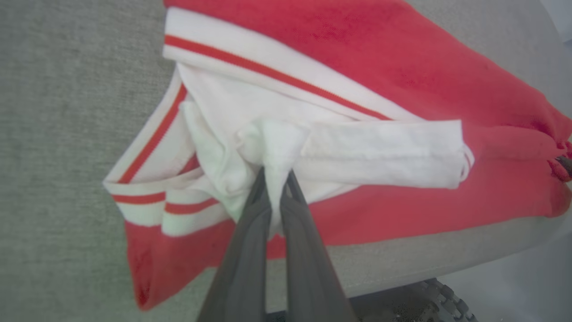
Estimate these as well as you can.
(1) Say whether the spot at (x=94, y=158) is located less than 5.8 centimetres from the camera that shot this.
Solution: no
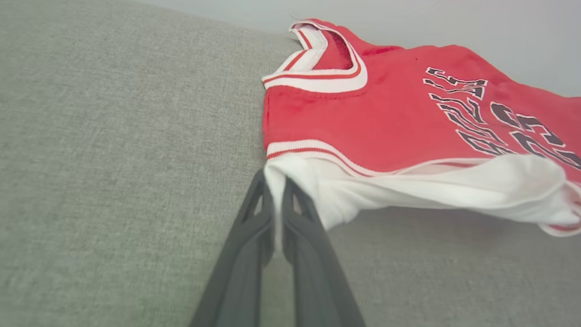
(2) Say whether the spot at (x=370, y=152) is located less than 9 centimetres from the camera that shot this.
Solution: no
